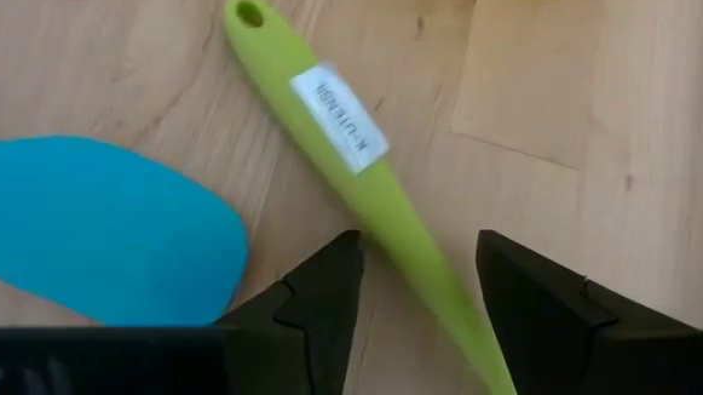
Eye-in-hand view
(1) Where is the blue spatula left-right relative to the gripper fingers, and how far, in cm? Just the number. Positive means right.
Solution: -6.8
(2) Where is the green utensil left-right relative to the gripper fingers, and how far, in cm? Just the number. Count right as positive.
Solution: -1.7
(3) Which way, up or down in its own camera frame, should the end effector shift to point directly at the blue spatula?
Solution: up
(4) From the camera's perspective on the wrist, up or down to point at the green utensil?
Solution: up
